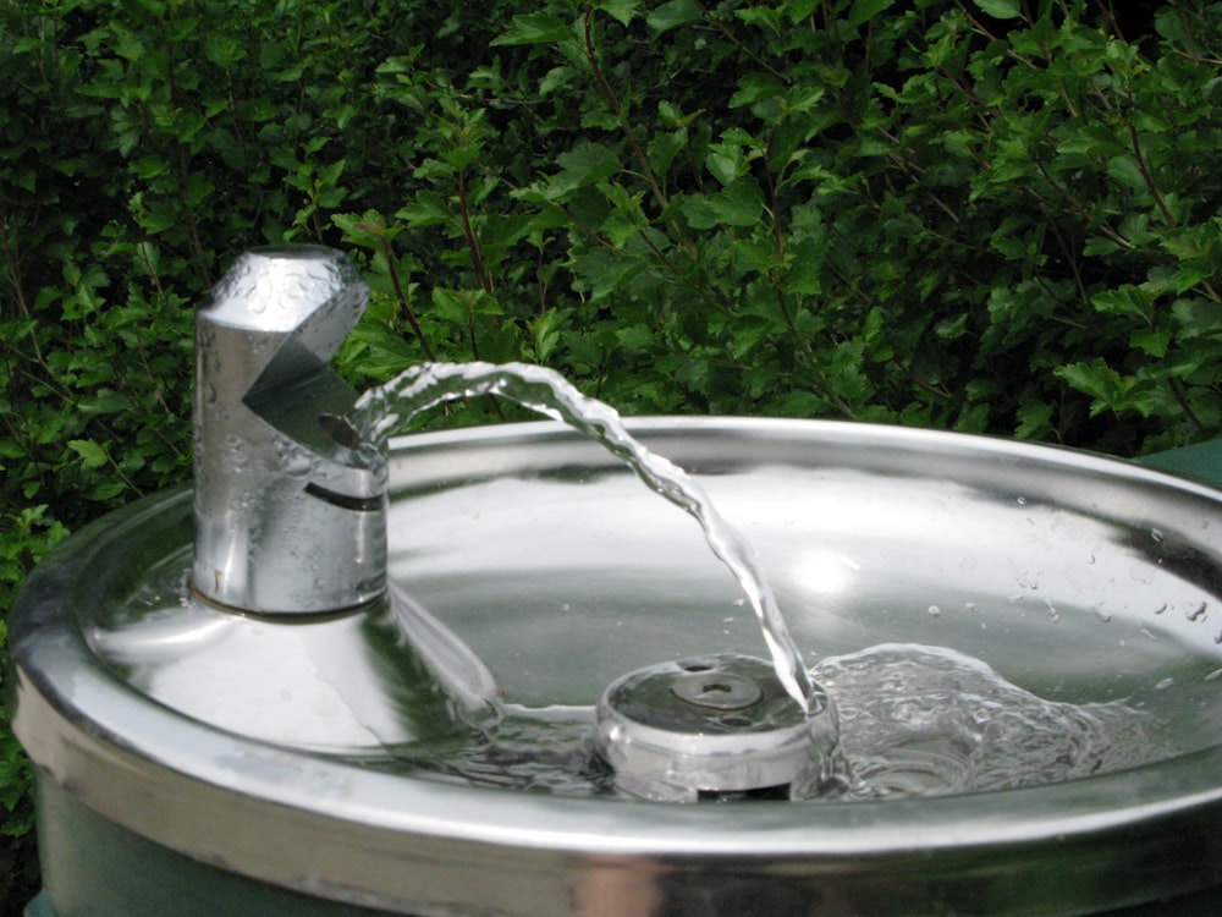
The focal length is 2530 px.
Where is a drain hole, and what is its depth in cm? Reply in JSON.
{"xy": [746, 794], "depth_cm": 62.8}
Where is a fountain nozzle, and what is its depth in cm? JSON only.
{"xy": [284, 440], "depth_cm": 66.5}
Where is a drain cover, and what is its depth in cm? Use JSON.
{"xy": [715, 734], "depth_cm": 63.1}
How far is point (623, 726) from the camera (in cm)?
64.6
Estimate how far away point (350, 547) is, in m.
0.681
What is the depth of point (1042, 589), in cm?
78.0
